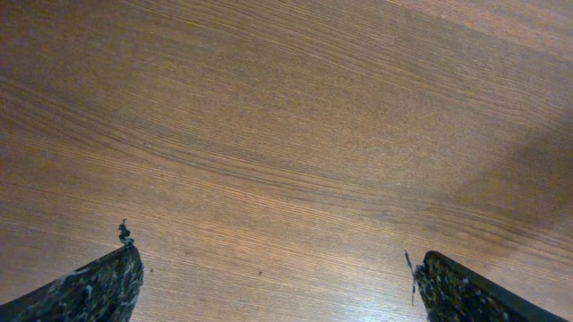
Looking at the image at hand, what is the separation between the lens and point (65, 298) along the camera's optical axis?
62 mm

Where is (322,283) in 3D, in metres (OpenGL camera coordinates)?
(0.042, -0.146, -0.347)

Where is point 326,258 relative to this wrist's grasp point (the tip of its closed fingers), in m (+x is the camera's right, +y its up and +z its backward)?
(0.048, -0.083, -0.253)

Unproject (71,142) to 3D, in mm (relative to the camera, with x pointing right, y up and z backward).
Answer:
(-241, 21, -320)

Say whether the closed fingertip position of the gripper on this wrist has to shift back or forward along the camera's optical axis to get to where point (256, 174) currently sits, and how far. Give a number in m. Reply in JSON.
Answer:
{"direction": "forward", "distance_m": 0.248}

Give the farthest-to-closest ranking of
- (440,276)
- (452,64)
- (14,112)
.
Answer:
(452,64) > (14,112) > (440,276)

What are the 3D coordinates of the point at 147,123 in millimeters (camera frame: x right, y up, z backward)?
(-160, 43, -331)

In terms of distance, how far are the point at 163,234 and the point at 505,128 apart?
0.45 metres

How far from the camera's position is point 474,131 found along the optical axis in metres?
0.38

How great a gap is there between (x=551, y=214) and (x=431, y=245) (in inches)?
7.06

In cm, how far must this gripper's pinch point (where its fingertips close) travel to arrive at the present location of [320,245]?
26.5

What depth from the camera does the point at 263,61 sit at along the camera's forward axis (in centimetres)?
35.0

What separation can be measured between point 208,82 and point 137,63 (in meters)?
0.08

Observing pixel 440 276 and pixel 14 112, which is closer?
pixel 440 276

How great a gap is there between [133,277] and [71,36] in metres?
0.36

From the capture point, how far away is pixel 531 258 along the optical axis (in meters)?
0.38

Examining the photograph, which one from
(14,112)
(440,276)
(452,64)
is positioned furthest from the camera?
(452,64)

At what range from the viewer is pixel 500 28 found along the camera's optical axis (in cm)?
39.0

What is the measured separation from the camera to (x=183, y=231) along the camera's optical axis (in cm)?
33.1

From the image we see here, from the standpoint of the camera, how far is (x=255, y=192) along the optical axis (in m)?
0.34

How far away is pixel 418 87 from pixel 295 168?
0.19 m

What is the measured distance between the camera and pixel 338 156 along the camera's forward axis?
356mm

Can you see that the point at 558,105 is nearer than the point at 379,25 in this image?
No

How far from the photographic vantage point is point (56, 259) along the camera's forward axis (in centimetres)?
31.4

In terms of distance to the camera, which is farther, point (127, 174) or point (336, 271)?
point (336, 271)

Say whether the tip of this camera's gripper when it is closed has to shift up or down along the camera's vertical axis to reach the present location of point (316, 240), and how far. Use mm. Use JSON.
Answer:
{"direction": "down", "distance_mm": 60}

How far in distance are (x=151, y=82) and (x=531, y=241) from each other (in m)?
0.52
